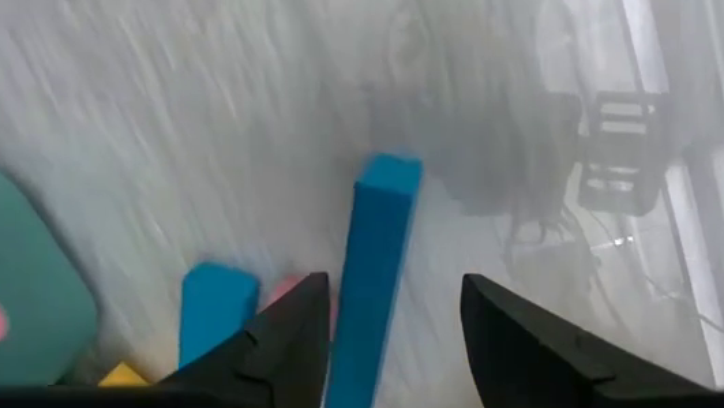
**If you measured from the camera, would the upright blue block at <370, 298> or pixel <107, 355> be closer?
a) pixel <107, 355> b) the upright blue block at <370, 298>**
b)

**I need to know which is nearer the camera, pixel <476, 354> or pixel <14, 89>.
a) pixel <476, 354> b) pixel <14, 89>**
a)

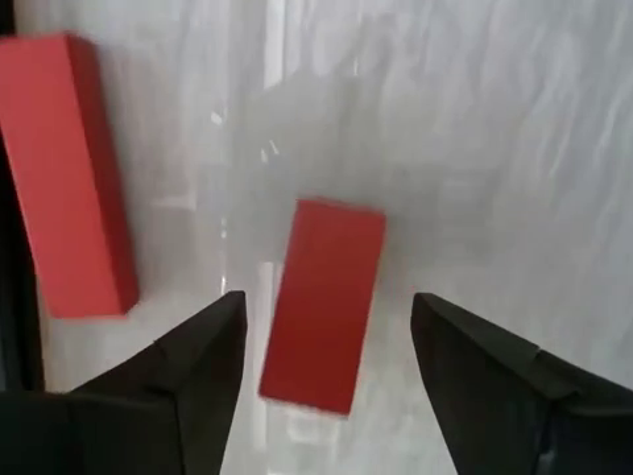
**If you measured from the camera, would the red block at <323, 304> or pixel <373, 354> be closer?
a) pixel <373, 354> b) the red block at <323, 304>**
b)

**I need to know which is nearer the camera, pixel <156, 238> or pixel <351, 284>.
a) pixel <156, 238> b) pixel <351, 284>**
b)

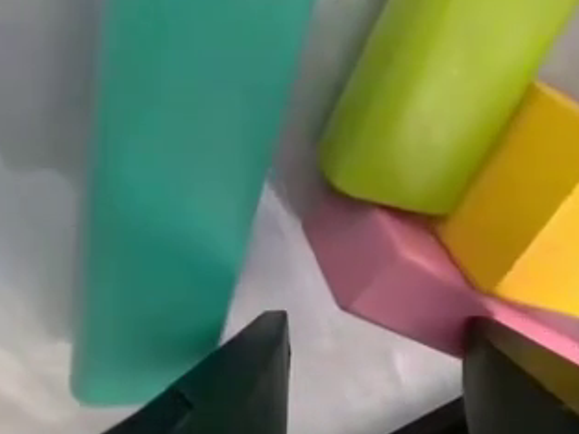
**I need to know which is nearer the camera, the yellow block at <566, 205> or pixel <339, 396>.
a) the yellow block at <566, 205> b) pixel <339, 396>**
a)

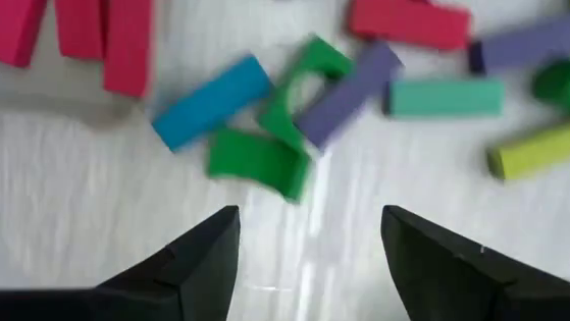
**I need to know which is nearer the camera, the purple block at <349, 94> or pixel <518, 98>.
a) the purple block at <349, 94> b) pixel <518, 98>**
a)

